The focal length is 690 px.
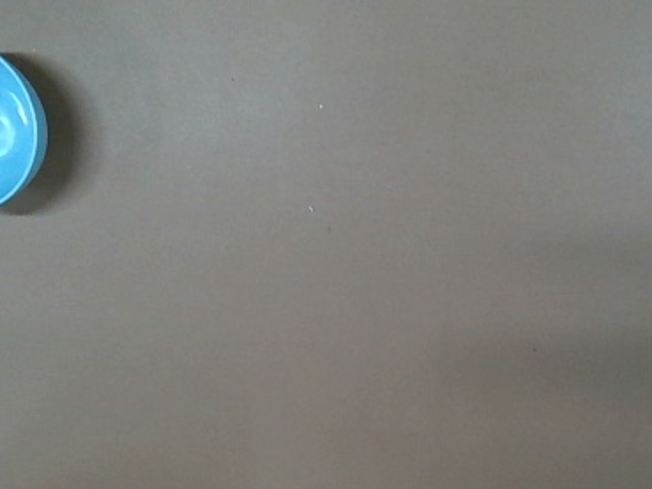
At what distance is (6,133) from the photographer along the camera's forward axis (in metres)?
0.600

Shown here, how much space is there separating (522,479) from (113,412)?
380mm

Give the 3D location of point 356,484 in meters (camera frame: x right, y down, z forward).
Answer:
(0.028, 0.222, 0.619)

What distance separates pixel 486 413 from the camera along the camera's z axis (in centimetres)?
59.8

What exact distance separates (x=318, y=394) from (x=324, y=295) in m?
0.091

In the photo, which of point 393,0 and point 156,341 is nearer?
point 393,0

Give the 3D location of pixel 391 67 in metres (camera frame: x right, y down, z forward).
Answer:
(0.055, -0.145, 0.573)

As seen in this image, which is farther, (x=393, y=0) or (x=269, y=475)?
(x=269, y=475)

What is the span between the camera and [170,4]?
0.588 meters

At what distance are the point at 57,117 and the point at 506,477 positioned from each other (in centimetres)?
50.8

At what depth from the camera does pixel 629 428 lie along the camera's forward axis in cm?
58.5

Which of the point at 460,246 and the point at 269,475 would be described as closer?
the point at 460,246

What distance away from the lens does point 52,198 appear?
619mm

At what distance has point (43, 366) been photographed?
0.639m

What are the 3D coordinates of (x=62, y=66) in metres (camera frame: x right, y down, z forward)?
(-0.221, -0.150, 0.604)

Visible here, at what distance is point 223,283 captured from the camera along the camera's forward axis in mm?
610

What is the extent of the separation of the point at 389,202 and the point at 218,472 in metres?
0.296

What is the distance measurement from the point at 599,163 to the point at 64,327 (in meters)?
0.491

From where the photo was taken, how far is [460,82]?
0.568 metres

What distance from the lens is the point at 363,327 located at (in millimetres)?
601

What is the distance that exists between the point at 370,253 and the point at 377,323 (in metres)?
0.063
